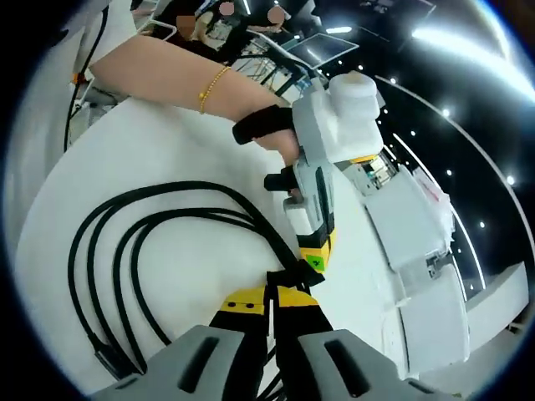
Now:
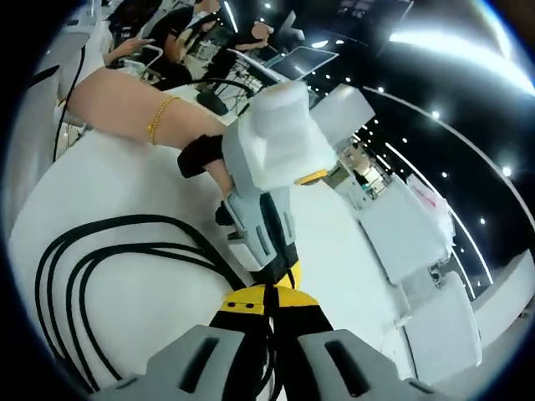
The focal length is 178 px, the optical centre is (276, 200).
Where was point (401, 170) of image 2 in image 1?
[406, 162]
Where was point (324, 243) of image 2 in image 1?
[338, 221]
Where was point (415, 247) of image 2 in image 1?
[415, 237]
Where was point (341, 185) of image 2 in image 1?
[347, 170]
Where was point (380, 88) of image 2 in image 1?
[393, 80]
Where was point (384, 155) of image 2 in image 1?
[390, 145]
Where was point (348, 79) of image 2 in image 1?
[360, 67]
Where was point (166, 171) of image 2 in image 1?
[207, 142]
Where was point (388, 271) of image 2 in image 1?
[389, 256]
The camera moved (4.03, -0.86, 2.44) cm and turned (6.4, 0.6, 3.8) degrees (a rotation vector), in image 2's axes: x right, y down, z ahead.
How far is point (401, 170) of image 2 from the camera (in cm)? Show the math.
Match in image 1: (406, 162)
Lens distortion: too large to triangulate
Estimated depth: about 442.9 cm
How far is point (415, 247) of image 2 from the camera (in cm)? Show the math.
Match in image 1: (415, 237)
Lens distortion: too large to triangulate
Estimated depth: about 48.4 cm
